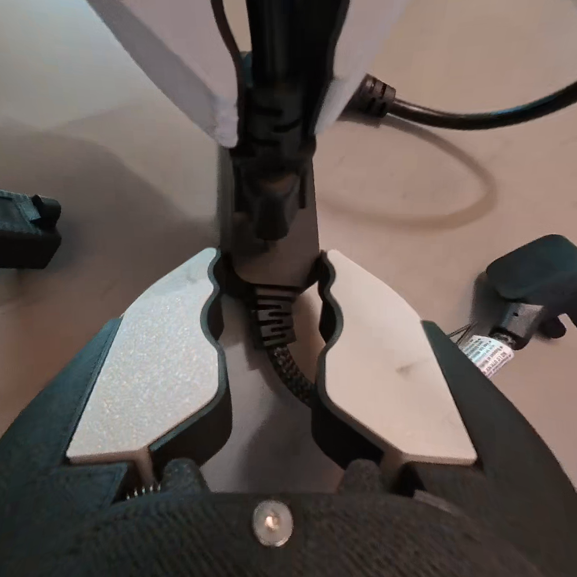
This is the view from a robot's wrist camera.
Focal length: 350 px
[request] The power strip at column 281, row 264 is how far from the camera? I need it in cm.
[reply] 13.1 cm.
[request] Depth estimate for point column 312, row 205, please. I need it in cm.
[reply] 13.7 cm.
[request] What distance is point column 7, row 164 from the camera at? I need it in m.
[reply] 0.162 m.
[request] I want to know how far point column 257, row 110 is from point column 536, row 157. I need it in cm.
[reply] 21.5 cm.
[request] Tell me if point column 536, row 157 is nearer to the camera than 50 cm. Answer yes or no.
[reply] Yes.
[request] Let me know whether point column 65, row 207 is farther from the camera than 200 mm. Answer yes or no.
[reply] No.
